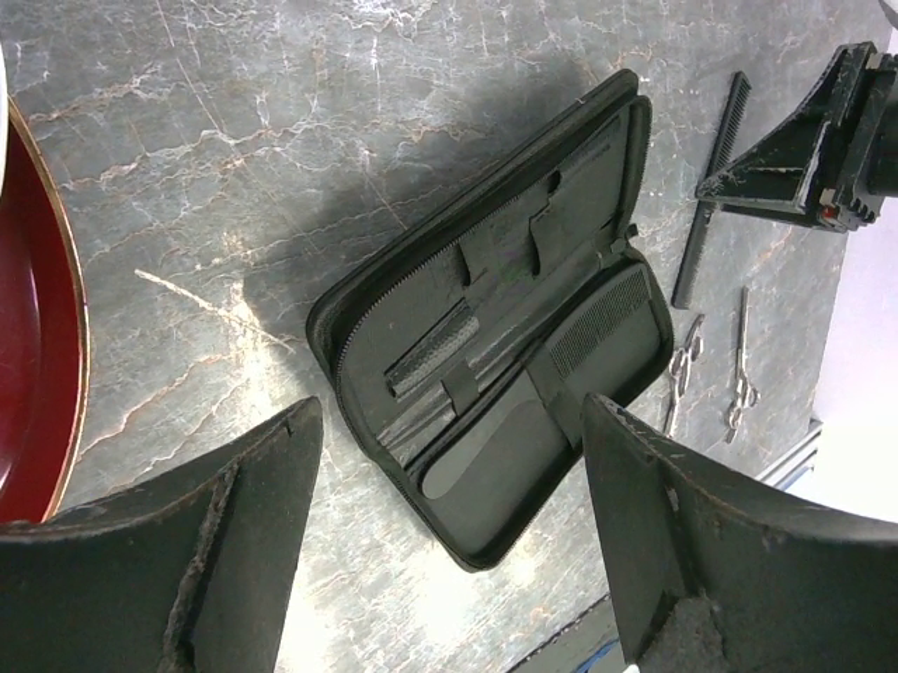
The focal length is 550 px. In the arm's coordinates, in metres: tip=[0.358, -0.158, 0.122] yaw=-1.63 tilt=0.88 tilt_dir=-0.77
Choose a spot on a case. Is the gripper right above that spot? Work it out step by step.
Case: pixel (463, 347)
Spot straight below the gripper: (330, 349)
Error right in the image ≈ 0.080 m
Error up in the image ≈ -0.017 m
Image right, in the arm's axes = (cos(yaw), sin(yaw)) = (cos(-1.63), sin(-1.63)) = (-0.059, -0.998)
Image up, in the arm's axes = (-sin(yaw), cos(yaw)) = (0.998, -0.059)
Move = error right × image right + error up × image up = 0.080 × (-0.059, -0.998) + (-0.017) × (0.998, -0.059) = (-0.022, -0.079) m
New position = tip + move = (0.358, -0.158) + (-0.022, -0.079) = (0.336, -0.237) m
Distance to move = √((-0.022)² + (-0.079)²) = 0.082 m
Lined up (within 0.02 m)? 0.082 ≥ 0.02, so no
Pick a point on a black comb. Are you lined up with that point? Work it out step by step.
Black comb: pixel (740, 87)
Spot straight below the gripper: (330, 349)
Error right in the image ≈ 0.363 m
Error up in the image ≈ 0.136 m
Image right, in the arm's axes = (cos(yaw), sin(yaw)) = (cos(-1.63), sin(-1.63)) = (-0.059, -0.998)
Image up, in the arm's axes = (-sin(yaw), cos(yaw)) = (0.998, -0.059)
Move = error right × image right + error up × image up = 0.363 × (-0.059, -0.998) + 0.136 × (0.998, -0.059) = (0.114, -0.370) m
New position = tip + move = (0.358, -0.158) + (0.114, -0.370) = (0.472, -0.528) m
Distance to move = √(0.114² + (-0.370)²) = 0.387 m
Lined up (within 0.02 m)? 0.387 ≥ 0.02, so no
